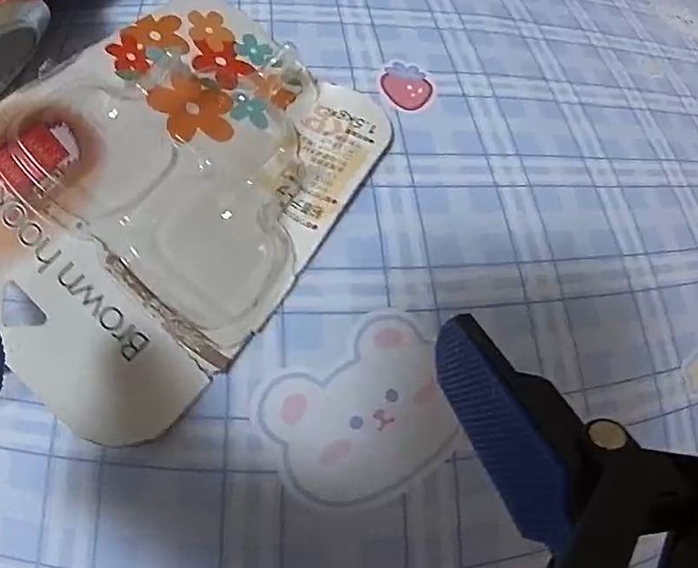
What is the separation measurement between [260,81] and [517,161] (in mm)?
113

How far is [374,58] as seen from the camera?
9.32 inches

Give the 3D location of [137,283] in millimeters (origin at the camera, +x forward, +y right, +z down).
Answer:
(151, -62, 1)

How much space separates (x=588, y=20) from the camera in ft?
0.946

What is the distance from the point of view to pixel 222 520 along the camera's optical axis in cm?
14.0

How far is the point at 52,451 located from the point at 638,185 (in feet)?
0.837

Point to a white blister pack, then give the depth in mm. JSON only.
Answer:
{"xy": [151, 207], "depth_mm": 159}

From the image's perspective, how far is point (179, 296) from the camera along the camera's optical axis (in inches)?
6.24

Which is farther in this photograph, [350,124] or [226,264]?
[350,124]

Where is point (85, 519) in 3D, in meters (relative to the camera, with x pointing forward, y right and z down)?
(0.131, -0.069, 0.071)

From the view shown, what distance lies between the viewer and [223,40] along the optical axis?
0.646ft

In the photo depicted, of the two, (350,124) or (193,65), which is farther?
(350,124)

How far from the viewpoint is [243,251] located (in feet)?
0.570

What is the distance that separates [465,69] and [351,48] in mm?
57

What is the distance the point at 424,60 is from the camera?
0.241 meters

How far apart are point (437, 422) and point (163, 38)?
169 millimetres

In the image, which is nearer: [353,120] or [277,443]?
[277,443]

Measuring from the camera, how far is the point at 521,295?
7.46 inches
